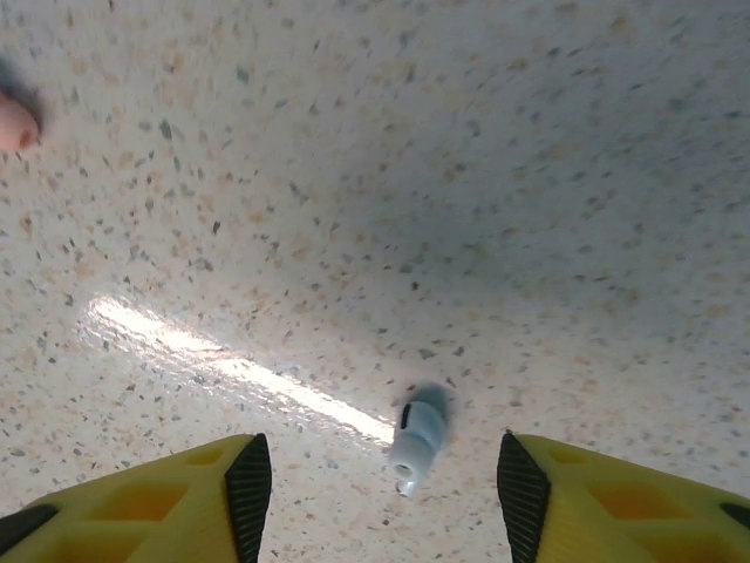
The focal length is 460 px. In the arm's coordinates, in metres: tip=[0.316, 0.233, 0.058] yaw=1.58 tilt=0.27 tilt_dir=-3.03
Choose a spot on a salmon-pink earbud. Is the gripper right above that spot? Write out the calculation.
Salmon-pink earbud: pixel (19, 129)
Where the gripper would land: (386, 370)
Error right in the picture ≈ -0.098 m
Error up in the picture ≈ 0.070 m
Picture right, in the arm's axes = (cos(yaw), sin(yaw)) = (cos(1.58), sin(1.58)) = (-0.009, 1.000)
Picture up, in the arm's axes = (-sin(yaw), cos(yaw)) = (-1.000, -0.009)
Move = error right × picture right + error up × picture up = -0.098 × (-0.009, 1.000) + 0.070 × (-1.000, -0.009) = (-0.069, -0.099) m
New position = tip + move = (0.316, 0.233) + (-0.069, -0.099) = (0.247, 0.134) m
Length of the move = √((-0.069)² + (-0.099)²) = 0.121 m
Lined up (within 0.02 m)? 0.121 ≥ 0.02, so no
